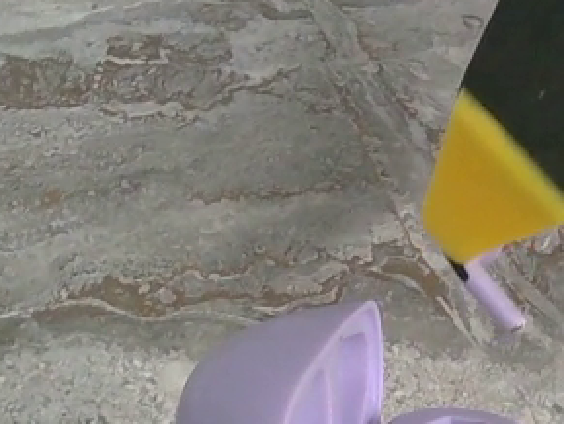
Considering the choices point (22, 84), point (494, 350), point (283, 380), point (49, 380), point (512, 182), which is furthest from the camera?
point (22, 84)

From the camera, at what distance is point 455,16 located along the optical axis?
0.399 meters

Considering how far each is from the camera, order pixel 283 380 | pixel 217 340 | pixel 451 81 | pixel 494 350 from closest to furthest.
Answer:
pixel 283 380, pixel 217 340, pixel 494 350, pixel 451 81

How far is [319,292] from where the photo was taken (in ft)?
0.870

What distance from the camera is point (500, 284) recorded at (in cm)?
28.7

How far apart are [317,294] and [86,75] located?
122 millimetres

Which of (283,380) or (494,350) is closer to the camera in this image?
(283,380)

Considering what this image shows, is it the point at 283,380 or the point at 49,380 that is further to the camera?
the point at 49,380

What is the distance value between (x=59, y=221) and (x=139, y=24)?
0.108 m

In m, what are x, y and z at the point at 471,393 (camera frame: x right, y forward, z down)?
(0.064, 0.251, 0.062)

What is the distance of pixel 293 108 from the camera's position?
32.2 cm

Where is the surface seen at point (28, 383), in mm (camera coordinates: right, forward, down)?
(-69, 221, 48)

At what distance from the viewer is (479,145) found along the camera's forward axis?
14.9cm

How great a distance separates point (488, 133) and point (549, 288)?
165mm

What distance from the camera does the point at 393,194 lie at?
303 mm

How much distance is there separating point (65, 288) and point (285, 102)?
0.124 metres

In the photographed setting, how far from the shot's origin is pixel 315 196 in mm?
293

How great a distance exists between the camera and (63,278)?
24.5 cm

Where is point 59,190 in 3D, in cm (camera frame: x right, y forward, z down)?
(-7.2, 26.7, -0.6)

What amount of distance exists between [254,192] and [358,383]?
198 mm

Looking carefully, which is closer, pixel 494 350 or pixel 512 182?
pixel 512 182

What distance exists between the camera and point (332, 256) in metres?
0.276

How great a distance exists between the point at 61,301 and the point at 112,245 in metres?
0.027
